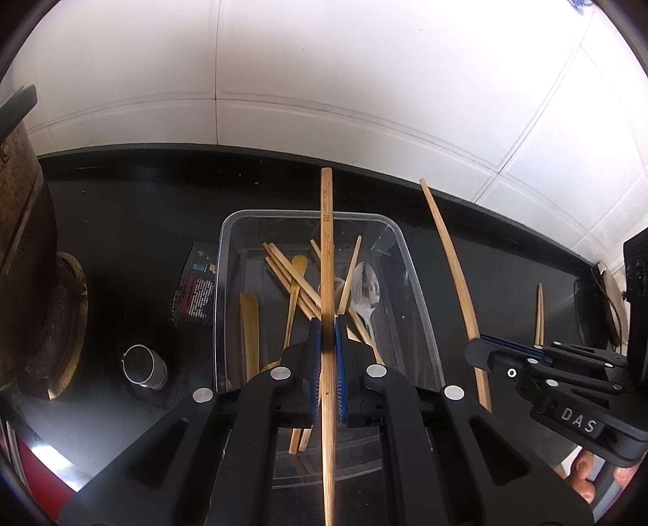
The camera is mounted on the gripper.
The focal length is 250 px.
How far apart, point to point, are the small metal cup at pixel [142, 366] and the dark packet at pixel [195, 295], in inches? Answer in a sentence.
The Euclidean distance from the small metal cup at pixel [142, 366] to the dark packet at pixel [195, 295] measures 4.4 in.
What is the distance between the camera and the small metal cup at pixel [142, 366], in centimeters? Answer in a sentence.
From the viewpoint of this photo, the small metal cup at pixel [142, 366] is 21.4 cm away.
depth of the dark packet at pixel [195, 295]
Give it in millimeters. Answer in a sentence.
From the lens, the dark packet at pixel [195, 295] is about 278 mm away.
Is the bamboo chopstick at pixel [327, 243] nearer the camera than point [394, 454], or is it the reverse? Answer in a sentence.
In the comparison between the bamboo chopstick at pixel [327, 243] and point [394, 454], the closer to the camera is point [394, 454].
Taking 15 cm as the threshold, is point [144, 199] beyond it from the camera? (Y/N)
Y.
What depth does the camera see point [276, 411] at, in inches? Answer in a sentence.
In camera coordinates, point [276, 411] has a depth of 2.6 in.
